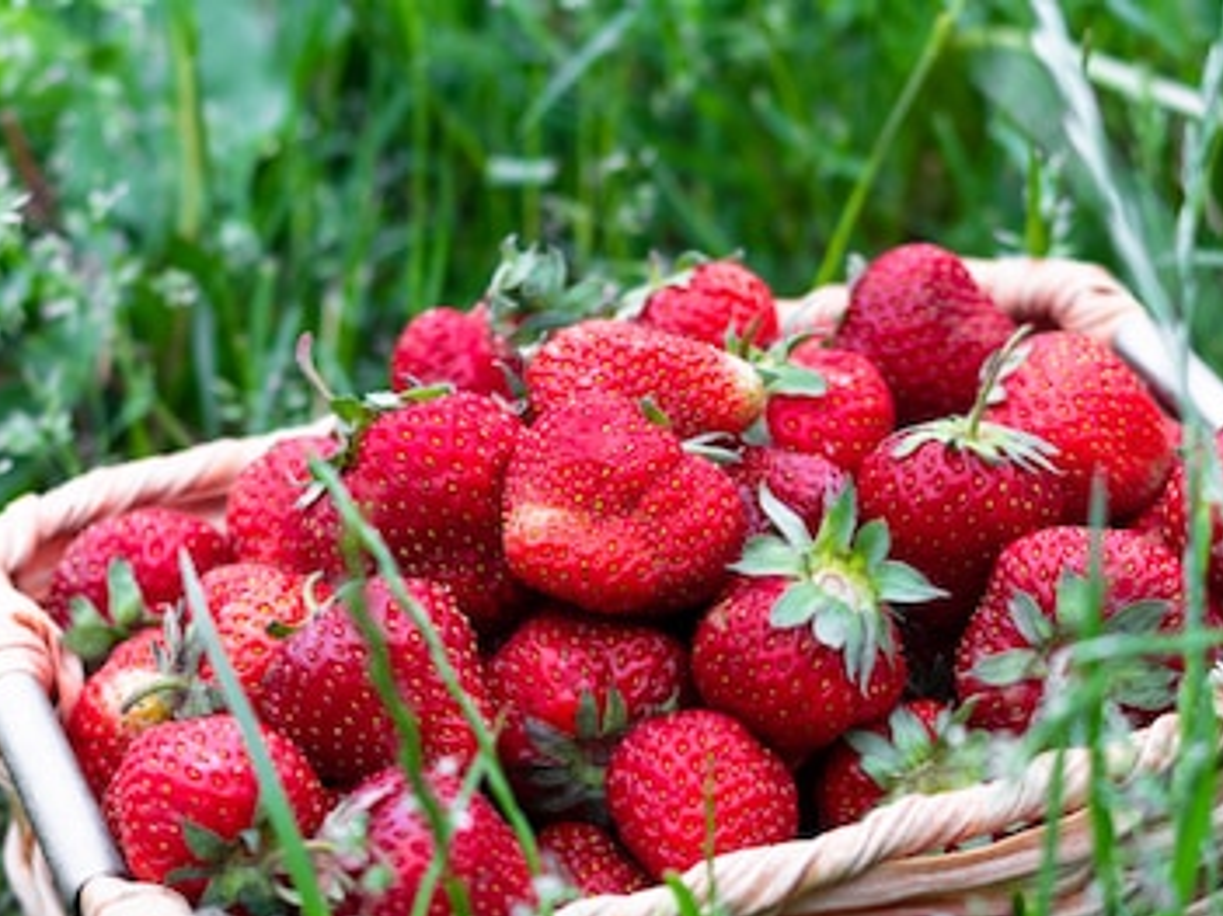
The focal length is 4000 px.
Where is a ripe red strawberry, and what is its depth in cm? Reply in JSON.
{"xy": [810, 632], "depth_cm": 57.8}
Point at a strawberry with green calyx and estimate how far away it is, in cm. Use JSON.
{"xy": [959, 496], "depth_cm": 59.8}
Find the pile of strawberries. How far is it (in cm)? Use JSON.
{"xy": [663, 590], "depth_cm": 59.1}
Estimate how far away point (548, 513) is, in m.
0.588
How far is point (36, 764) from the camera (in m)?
0.585
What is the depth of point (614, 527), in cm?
58.7
